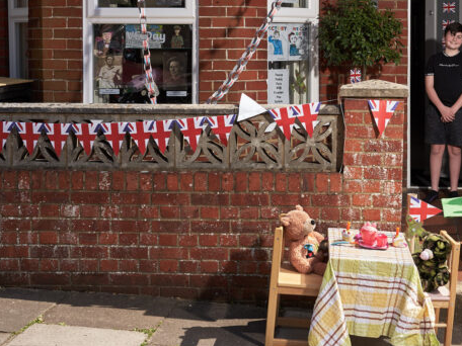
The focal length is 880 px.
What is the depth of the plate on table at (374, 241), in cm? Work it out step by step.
Edges: (356, 241), (388, 241)
Real size ~ 19.0 cm
Apparent size = 388 - 356 = 32 px
Distance from the camera = focal length * real size / apparent size = 880 * 19.0 / 32 = 522.5 cm
